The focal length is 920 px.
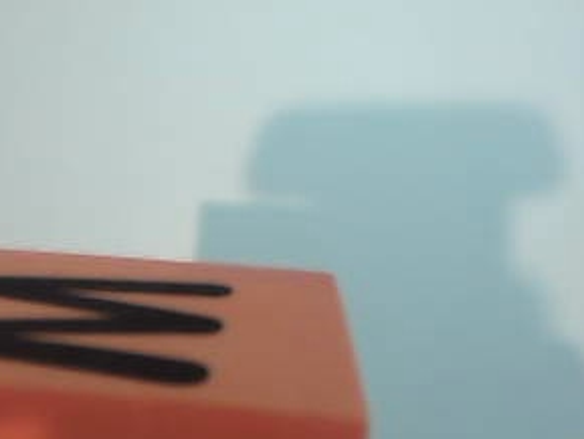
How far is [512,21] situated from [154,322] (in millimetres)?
206

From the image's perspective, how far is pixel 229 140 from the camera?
28.0 centimetres

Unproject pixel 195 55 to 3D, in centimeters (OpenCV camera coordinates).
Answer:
(-3.0, -5.1, 28.3)

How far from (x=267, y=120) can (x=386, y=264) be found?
0.183 ft

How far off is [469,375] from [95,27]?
154mm

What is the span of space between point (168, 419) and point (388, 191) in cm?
20.6

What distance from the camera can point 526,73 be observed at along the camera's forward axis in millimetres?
278

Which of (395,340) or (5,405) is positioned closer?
(5,405)

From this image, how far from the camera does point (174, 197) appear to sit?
0.914 feet

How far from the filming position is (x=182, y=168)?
27.9 centimetres

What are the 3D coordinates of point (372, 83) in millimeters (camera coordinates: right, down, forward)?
(24, -41, 279)

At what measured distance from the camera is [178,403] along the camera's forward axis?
7.5 centimetres

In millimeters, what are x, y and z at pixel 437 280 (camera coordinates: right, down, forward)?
(42, 18, 273)

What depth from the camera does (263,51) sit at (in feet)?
0.925

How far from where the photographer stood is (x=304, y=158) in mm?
278

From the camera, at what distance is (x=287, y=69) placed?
0.281m

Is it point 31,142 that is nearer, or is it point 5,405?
point 5,405

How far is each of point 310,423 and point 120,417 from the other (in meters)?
0.016

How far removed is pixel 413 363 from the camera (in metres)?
0.271

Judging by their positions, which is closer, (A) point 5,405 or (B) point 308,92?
(A) point 5,405
